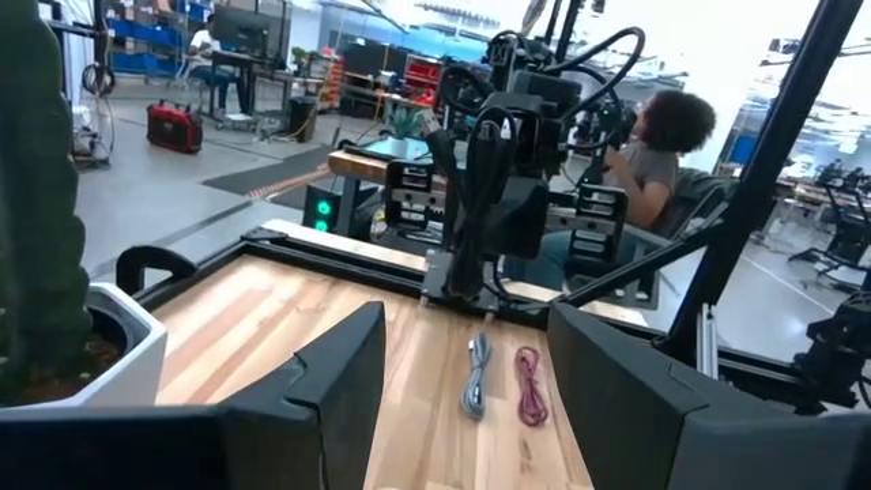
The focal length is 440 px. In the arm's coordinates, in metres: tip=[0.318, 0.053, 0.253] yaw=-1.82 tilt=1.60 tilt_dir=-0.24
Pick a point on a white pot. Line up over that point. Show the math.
White pot: pixel (125, 385)
Where the gripper would land: below the picture
Error right in the picture ≈ -0.172 m
Error up in the picture ≈ 0.123 m
Picture right, in the arm's axes = (cos(yaw), sin(yaw)) = (cos(-1.82), sin(-1.82)) = (-0.247, -0.969)
Picture up, in the arm's axes = (-sin(yaw), cos(yaw)) = (0.969, -0.247)
Move = error right × picture right + error up × picture up = -0.172 × (-0.247, -0.969) + 0.123 × (0.969, -0.247) = (0.162, 0.136) m
Target = tip + move = (0.318, 0.053) + (0.162, 0.136) = (0.480, 0.189) m
Distance to move = √(0.162² + 0.136²) = 0.212 m
Lined up before the move (within 0.02 m)? 0.212 ≥ 0.02, so no
